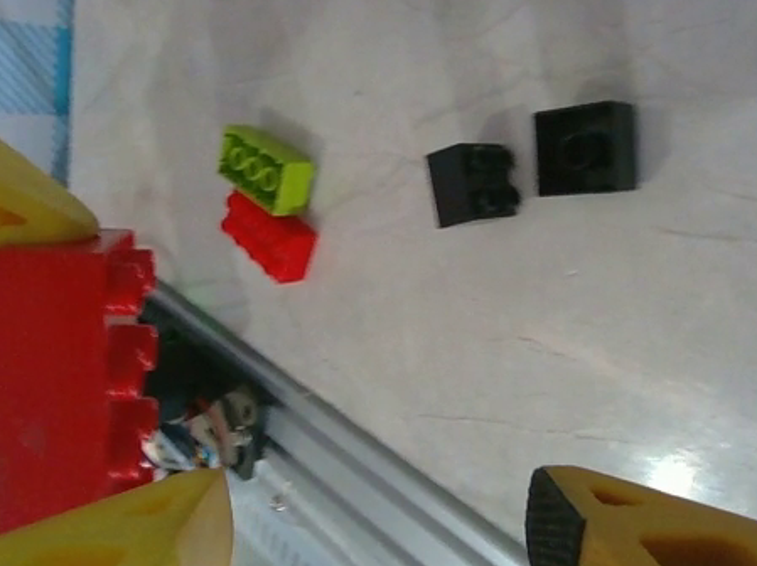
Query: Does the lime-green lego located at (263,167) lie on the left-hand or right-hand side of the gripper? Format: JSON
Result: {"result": "left"}
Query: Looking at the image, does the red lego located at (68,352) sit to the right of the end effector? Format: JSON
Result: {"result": false}
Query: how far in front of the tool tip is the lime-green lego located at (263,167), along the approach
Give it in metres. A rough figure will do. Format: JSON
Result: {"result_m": 0.29}
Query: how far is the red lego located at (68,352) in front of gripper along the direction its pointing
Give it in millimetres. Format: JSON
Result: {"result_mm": 27}
